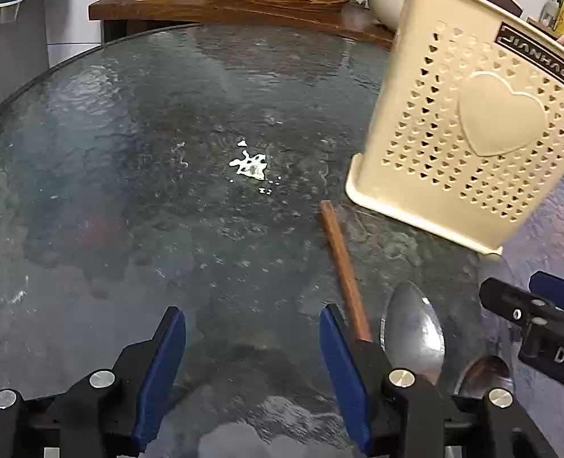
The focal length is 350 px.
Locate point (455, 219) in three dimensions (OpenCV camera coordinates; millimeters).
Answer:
(122, -6, 222)

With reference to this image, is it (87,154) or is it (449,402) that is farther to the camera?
(87,154)

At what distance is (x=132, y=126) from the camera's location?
25.5 cm

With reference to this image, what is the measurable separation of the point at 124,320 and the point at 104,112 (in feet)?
0.665

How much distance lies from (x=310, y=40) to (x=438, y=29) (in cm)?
41.0

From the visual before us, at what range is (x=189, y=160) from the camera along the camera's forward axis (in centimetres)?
23.9

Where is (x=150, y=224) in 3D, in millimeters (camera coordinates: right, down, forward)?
(-77, -2, 193)

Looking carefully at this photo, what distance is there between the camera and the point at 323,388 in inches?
5.86

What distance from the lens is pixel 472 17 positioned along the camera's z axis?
0.129m

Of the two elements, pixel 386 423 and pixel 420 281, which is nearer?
pixel 386 423

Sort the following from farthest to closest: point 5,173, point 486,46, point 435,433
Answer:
point 5,173
point 486,46
point 435,433

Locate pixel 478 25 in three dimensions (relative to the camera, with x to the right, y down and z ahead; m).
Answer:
(0.101, -0.100, 0.131)

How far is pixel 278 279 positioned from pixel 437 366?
0.097 m

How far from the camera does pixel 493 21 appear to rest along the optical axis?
126 mm

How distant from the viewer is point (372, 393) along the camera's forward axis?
76 millimetres

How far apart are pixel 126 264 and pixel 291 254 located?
0.304ft

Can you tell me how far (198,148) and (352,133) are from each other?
0.144 m

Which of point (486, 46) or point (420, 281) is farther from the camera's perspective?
point (420, 281)

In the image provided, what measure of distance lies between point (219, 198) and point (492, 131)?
0.568ft

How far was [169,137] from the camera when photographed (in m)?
0.254

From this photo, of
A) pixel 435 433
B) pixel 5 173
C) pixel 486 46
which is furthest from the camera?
pixel 5 173

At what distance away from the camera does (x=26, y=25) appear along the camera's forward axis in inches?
20.65

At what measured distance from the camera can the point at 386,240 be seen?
0.222m
